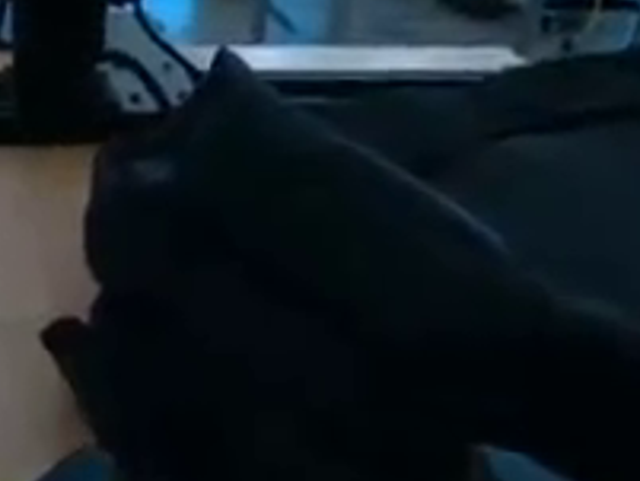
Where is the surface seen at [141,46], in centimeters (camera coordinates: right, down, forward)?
(-11.6, -12.5, 66.6)

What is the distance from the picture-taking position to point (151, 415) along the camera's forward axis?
1.154ft

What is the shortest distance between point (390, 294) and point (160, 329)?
84 mm

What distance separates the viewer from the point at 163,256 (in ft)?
1.143

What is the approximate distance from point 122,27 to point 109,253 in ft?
1.117

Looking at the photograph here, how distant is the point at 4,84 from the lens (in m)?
0.630

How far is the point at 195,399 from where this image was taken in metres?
0.344

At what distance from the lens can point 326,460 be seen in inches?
12.84

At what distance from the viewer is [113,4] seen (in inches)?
23.93

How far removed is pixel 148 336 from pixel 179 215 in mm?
44

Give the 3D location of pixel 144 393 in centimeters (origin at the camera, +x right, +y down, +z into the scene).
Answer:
(-6.1, 5.3, 35.3)

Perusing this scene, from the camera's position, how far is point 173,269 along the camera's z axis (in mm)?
348

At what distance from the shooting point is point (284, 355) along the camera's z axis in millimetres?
331

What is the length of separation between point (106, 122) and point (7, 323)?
21.0cm

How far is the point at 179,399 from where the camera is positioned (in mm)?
347

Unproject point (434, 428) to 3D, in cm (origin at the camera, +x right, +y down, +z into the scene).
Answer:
(3.4, 5.7, 31.4)

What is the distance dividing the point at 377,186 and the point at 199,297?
72 millimetres
